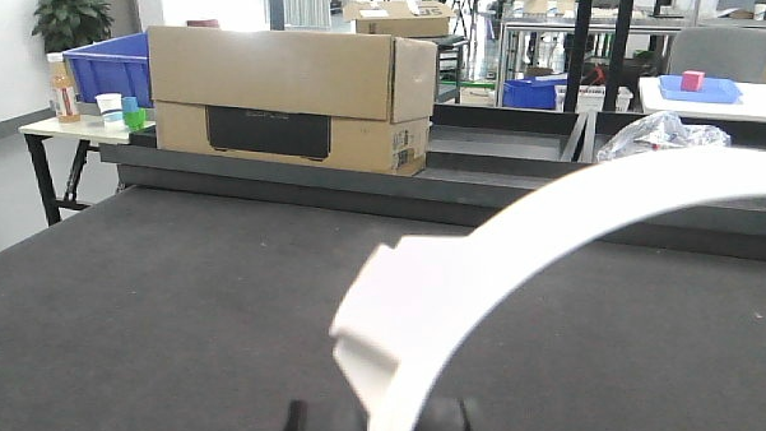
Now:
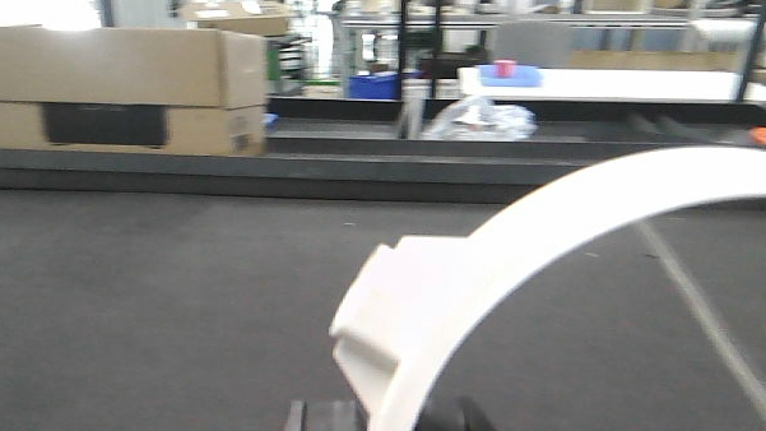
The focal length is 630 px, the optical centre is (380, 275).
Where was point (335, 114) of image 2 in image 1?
[499, 125]
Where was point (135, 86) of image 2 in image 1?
[301, 93]
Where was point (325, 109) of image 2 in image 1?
[488, 119]
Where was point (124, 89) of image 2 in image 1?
[289, 97]
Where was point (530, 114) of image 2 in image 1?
[726, 136]
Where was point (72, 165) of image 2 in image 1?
[231, 171]
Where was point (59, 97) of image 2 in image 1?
[224, 101]
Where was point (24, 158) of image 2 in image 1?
[188, 161]
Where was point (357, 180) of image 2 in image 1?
hidden
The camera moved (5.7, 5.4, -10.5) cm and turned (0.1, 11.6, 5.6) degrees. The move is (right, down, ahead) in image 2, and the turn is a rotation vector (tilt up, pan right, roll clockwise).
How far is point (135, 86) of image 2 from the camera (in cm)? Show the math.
In image 1: (301, 93)
Lens distortion: small
Corrected for the turn = (301, 93) rotated by (-0.1, -11.6, -5.6) degrees = (148, 100)
Disparity in y = 100 − 86 = 14 px
Pixels from centre = 100 − 275 = -175 px
Depth = (focal length × move down − pixels from centre × move ahead) / disparity = (630 × 5.4 − (-175) × (-10.5)) / 14 = (3402 − 1837.5) / 14 = 1564.5 / 14 = 111.8 cm
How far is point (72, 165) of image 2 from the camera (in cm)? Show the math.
In image 1: (231, 171)
Lens distortion: small
Corrected for the turn = (231, 171) rotated by (-0.1, -11.6, -5.6) degrees = (77, 187)
Disparity in y = 187 − 165 = 22 px
Pixels from centre = 187 − 275 = -88 px
Depth = (focal length × move down − pixels from centre × move ahead) / disparity = (630 × 5.4 − (-88) × (-10.5)) / 22 = (3402 − 924) / 22 = 2478 / 22 = 112.6 cm
